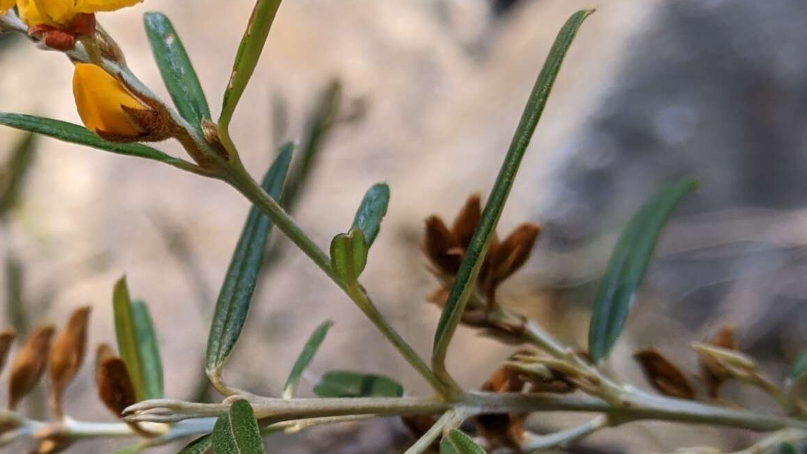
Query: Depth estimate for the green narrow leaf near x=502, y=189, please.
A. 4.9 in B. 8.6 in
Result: A.
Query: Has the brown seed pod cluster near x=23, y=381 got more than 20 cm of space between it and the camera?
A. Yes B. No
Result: B.
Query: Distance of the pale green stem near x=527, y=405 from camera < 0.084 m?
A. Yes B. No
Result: B.
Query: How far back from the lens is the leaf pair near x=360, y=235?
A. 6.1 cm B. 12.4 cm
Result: B.
